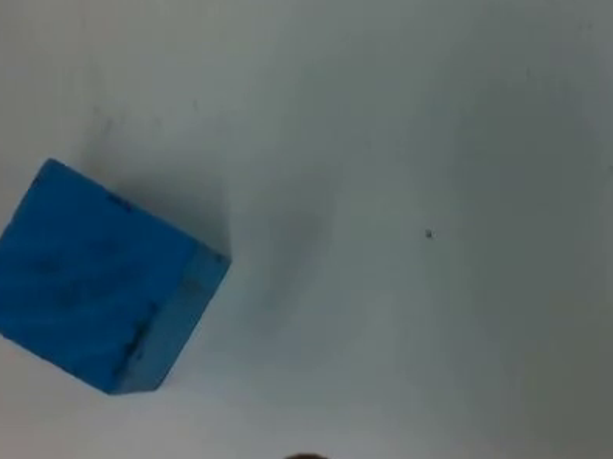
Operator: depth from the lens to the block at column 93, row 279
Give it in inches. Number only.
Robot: 10.5
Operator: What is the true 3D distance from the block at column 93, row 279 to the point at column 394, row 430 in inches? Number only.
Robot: 4.2
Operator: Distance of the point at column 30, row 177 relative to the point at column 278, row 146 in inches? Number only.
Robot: 3.3
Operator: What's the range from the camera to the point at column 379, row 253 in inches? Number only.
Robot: 12.1
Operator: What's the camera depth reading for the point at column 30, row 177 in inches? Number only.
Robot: 12.8
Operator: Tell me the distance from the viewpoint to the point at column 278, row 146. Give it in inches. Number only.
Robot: 12.5
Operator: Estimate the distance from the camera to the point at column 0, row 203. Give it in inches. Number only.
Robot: 12.8
